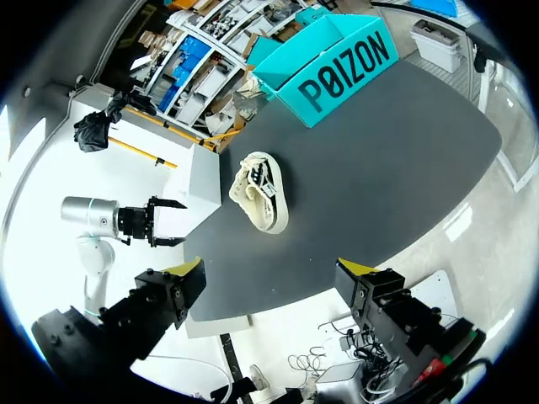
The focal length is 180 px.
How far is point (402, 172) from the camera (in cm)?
27.3
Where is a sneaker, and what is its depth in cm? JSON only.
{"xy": [264, 185], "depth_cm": 42.7}
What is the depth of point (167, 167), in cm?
196.2
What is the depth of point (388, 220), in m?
0.27
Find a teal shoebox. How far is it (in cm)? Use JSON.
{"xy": [324, 61], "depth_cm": 30.4}
